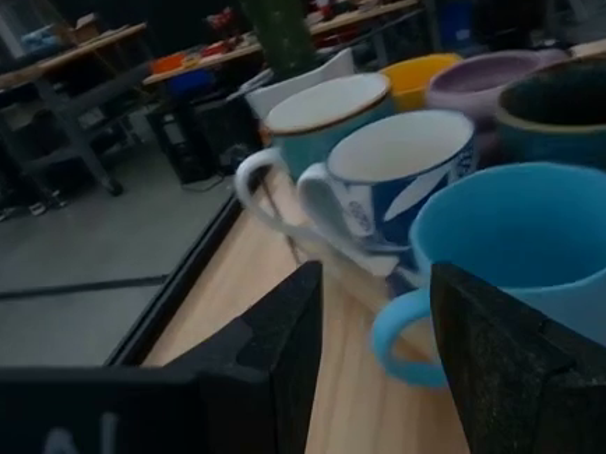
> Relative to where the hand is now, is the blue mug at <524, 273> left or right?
right
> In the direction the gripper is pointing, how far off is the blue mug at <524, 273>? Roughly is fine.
10 cm
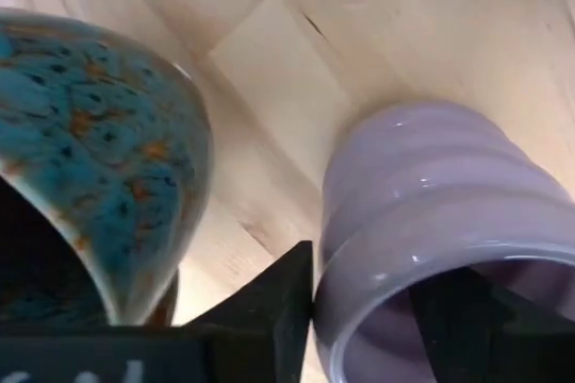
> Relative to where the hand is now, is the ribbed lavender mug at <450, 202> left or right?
right
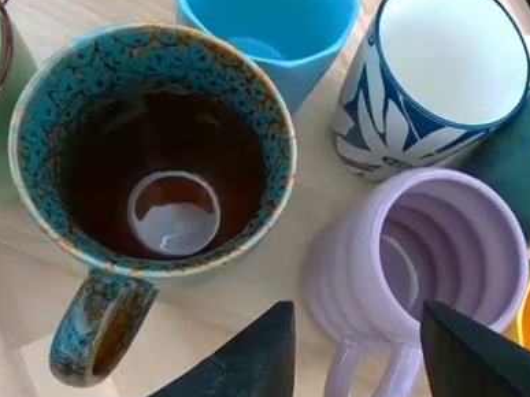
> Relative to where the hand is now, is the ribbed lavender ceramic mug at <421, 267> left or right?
right
